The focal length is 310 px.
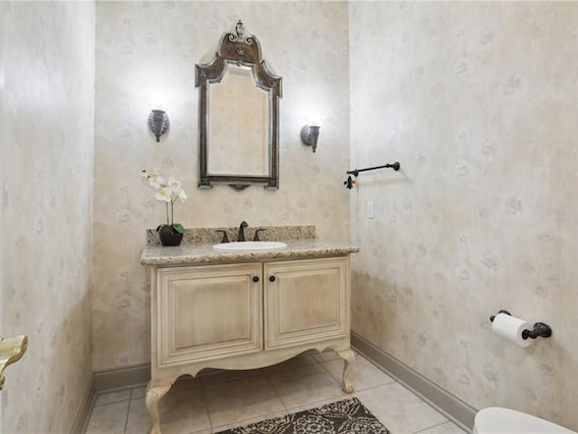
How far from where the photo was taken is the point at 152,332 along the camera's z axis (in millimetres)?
1486

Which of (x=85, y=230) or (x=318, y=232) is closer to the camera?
(x=85, y=230)

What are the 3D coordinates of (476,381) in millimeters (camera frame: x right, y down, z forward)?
(923, 808, 1530)

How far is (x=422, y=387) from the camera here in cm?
182

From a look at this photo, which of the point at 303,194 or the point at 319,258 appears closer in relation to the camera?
the point at 319,258

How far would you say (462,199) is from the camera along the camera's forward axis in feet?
5.25

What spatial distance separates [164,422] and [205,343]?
1.63 ft

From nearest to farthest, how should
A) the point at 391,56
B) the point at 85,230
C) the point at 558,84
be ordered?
the point at 558,84, the point at 85,230, the point at 391,56

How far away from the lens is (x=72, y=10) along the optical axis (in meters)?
1.41

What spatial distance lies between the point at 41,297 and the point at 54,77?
81 centimetres

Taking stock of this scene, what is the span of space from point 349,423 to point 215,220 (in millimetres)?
1432

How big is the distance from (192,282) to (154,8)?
178 centimetres

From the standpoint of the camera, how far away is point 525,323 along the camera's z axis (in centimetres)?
126

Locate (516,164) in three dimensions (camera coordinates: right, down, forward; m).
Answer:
(0.99, -0.23, 1.35)

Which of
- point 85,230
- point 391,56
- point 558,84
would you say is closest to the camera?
point 558,84

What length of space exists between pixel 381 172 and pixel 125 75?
180cm

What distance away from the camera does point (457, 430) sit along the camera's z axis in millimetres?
1567

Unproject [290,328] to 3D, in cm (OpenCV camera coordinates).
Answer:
(1, 63, 174)

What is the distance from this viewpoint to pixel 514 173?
136 centimetres

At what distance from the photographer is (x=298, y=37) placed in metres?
2.38

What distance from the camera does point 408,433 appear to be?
1550 millimetres

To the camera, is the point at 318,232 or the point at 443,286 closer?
the point at 443,286

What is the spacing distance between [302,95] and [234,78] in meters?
0.54
